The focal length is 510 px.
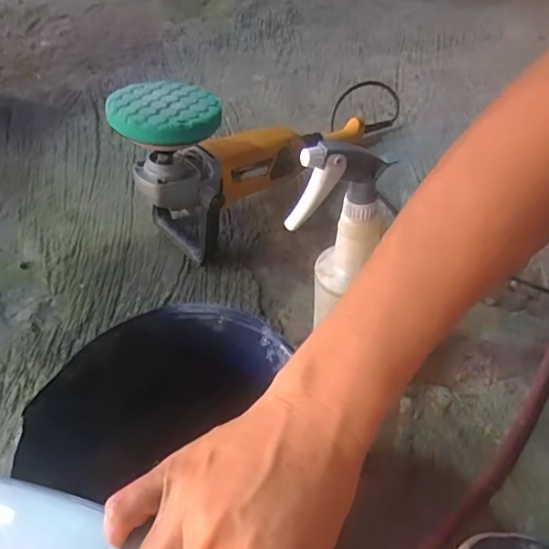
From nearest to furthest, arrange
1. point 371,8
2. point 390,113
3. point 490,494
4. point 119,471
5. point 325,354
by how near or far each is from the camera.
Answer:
1. point 325,354
2. point 119,471
3. point 490,494
4. point 390,113
5. point 371,8

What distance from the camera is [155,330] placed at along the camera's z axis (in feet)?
1.34

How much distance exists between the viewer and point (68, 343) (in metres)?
0.68

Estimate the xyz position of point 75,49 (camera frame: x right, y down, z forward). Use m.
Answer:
(-0.471, -0.530, 1.201)

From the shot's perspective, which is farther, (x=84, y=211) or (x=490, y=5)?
(x=490, y=5)

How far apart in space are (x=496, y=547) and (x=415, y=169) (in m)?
0.59

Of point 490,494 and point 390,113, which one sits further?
point 390,113

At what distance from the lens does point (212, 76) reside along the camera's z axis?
3.733ft

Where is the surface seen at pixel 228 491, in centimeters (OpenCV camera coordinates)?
(-2.2, 10.2, 24.1)

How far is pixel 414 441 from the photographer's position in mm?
577

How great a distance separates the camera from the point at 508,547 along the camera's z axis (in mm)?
480

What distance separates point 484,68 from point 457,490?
922mm

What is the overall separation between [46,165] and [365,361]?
2.764 ft

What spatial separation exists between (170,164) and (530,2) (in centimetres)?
114.1

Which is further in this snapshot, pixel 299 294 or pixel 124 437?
pixel 299 294

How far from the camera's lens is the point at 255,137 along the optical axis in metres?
0.74

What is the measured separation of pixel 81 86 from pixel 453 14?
912mm

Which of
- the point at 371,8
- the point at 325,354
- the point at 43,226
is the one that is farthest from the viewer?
the point at 371,8

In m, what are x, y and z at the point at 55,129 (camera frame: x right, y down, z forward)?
(-0.426, -0.281, 0.987)

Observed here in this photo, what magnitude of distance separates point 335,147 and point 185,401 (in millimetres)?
242

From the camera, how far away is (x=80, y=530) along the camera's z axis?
0.29 m

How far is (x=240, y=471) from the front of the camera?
24.6 cm

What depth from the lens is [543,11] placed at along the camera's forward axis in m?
1.29
